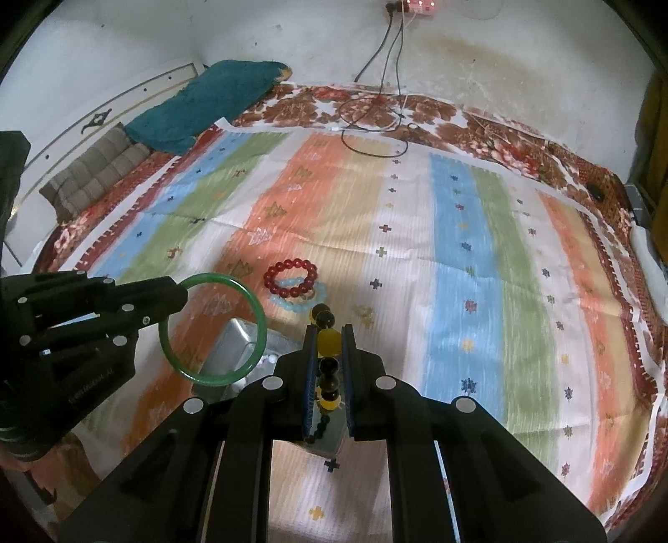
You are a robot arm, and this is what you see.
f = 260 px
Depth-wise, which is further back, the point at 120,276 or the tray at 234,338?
The point at 120,276, it's more distant.
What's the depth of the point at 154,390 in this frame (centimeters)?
Somewhere near 22.8 centimeters.
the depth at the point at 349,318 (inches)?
Estimated at 12.3 inches.
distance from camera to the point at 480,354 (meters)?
0.277 meters or so.
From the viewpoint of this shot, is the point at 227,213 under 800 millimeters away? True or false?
true
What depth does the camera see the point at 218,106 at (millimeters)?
Looks like 660 millimeters.
